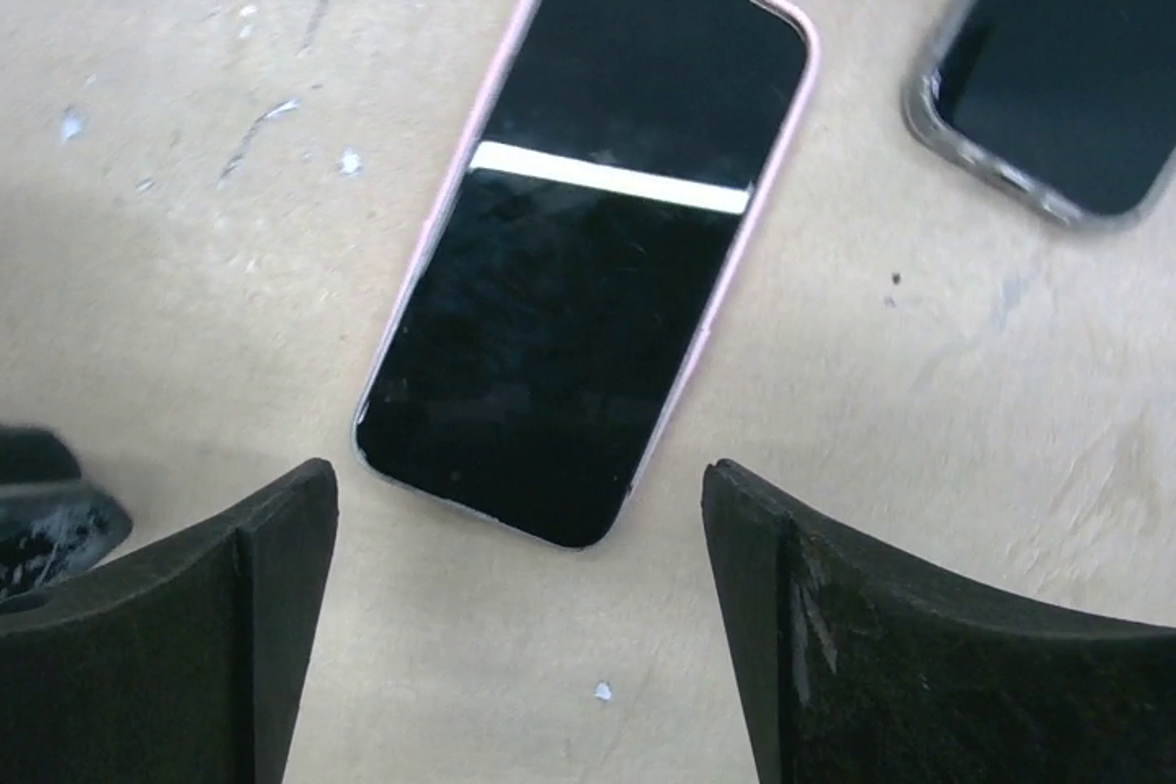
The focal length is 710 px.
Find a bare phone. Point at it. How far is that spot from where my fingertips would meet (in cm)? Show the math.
Where the fingertips would meet: pixel (519, 476), depth ≈ 15.0 cm
Bare phone: pixel (632, 121), depth ≈ 17.5 cm
Ahead = object depth − fingertip depth = 17.5 − 15.0 = 2.5 cm
Right of the fingertips ≈ 2.8 cm
Down from the fingertips ≈ -8.5 cm
Straight-line distance = √(ahead² + right² + down²) = √(2.5² + 2.8² + (-8.5)²) = 9.3 cm
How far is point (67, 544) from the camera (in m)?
0.13
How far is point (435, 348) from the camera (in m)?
0.17
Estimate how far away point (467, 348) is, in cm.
17.6
